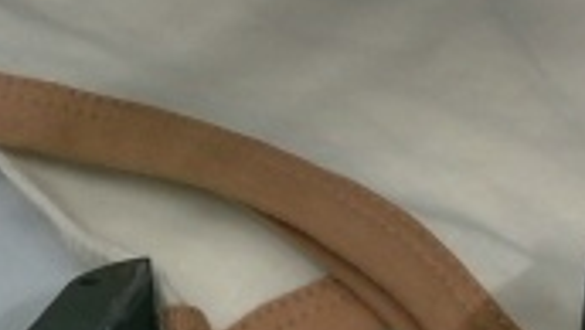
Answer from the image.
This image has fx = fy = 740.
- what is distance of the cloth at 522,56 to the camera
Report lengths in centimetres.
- 14.3 cm
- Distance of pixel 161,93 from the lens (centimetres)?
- 13.0 cm
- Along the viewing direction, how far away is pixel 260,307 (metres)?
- 0.112 m
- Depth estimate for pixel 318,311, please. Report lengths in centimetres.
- 10.5 cm
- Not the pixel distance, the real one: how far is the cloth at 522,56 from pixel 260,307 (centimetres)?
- 7.2 cm
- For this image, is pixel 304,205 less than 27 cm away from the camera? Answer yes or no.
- yes
